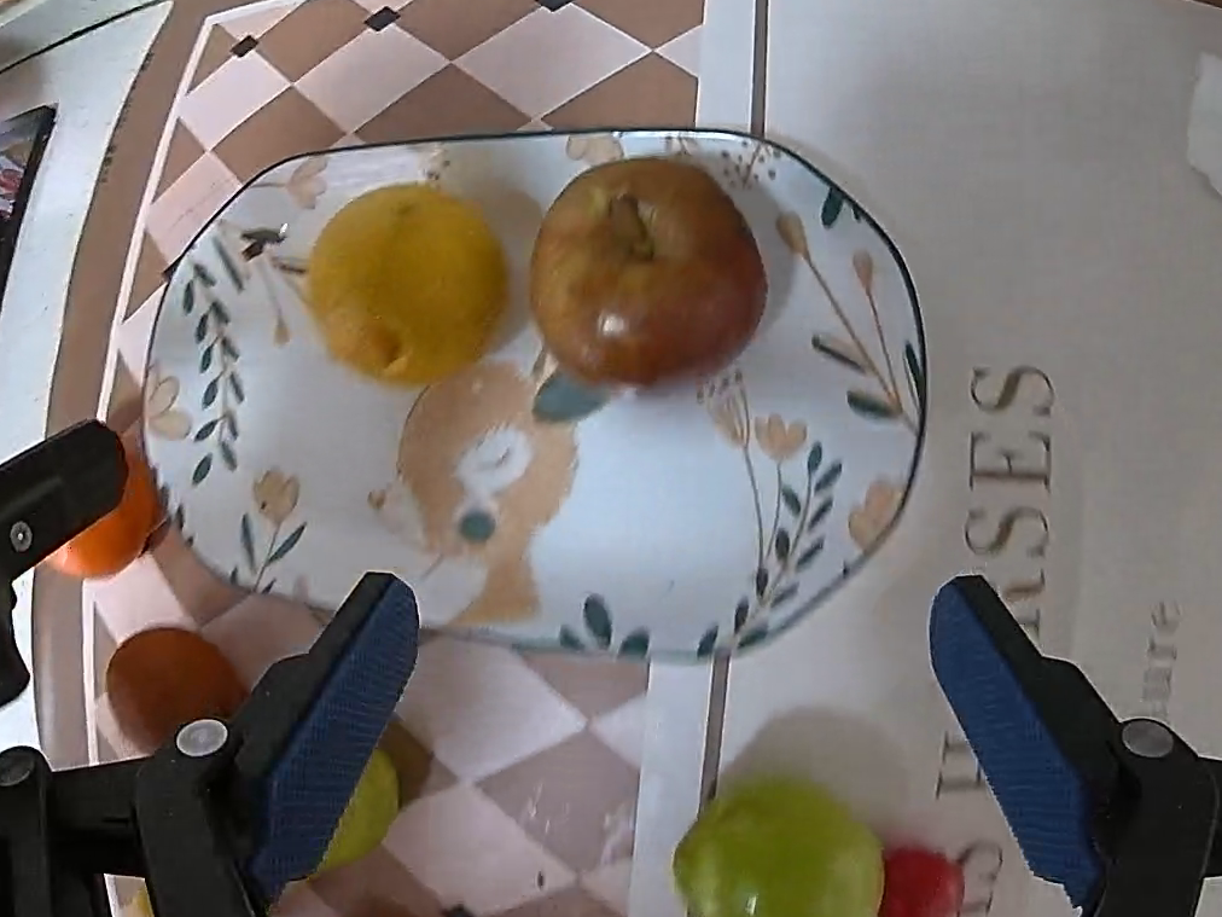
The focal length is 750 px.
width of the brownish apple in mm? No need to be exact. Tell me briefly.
Around 60 mm, I'd say.
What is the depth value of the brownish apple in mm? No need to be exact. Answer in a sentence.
The brownish apple sits about 183 mm away.
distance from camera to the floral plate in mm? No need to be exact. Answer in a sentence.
It's roughly 224 mm from the lens.
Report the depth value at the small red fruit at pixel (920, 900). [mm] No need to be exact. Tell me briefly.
Depth: 176 mm.
